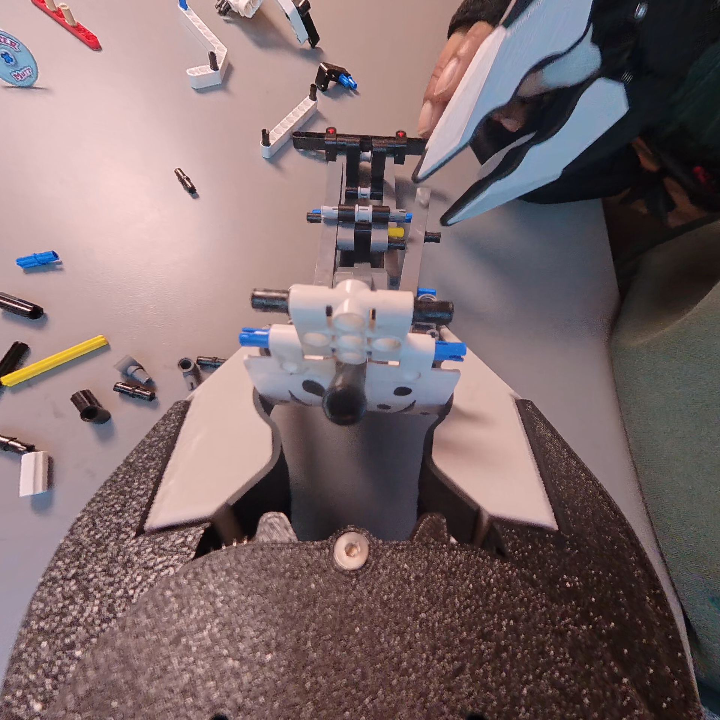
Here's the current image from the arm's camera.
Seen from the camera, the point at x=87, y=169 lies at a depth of 6.8 inches.
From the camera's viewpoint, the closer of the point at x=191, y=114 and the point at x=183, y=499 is the point at x=183, y=499.
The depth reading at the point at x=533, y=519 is 2.4 inches.
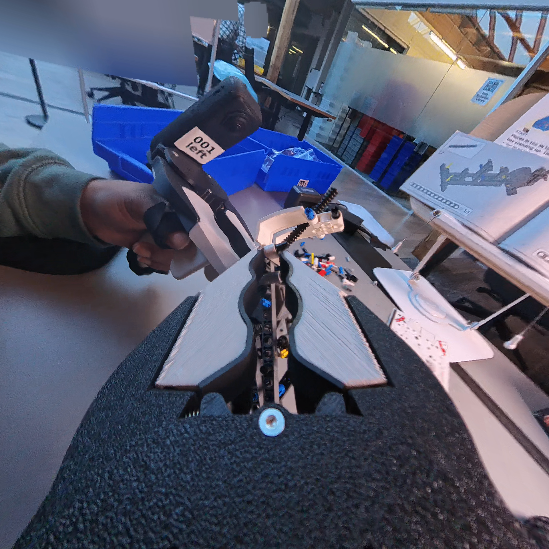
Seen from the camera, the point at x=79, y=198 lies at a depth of 8.1 inches.
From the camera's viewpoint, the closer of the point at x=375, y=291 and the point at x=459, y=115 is the point at x=375, y=291.
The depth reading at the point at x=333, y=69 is 195.0 inches.
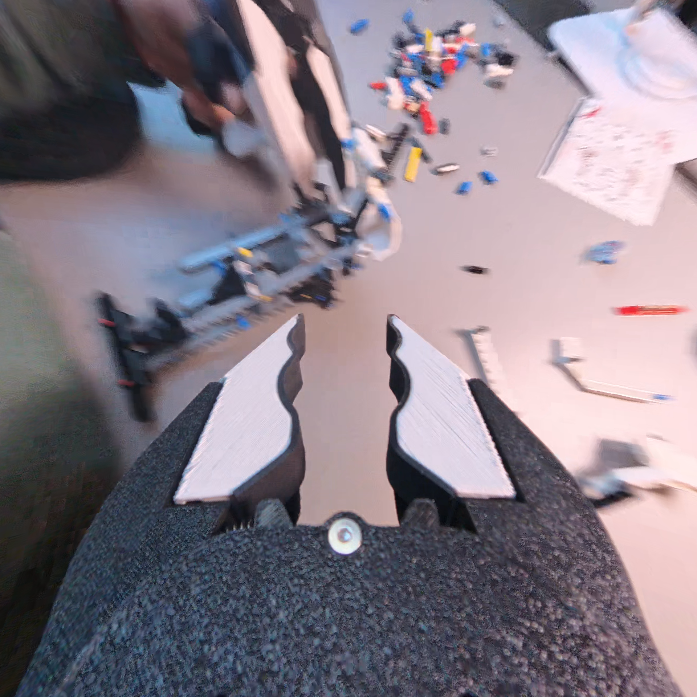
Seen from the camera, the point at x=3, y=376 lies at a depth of 6.5 inches.
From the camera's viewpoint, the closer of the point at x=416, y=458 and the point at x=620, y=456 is the point at x=416, y=458.
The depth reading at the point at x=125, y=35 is 8.5 inches.
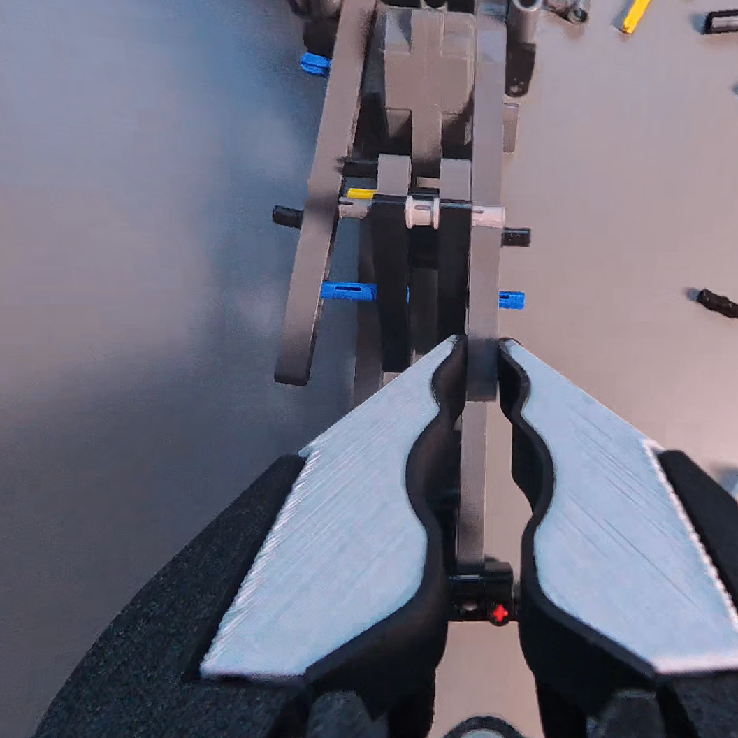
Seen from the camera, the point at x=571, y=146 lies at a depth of 7.6 inches.
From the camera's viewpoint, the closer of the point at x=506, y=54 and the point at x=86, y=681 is the point at x=86, y=681.
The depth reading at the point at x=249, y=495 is 3.6 inches.
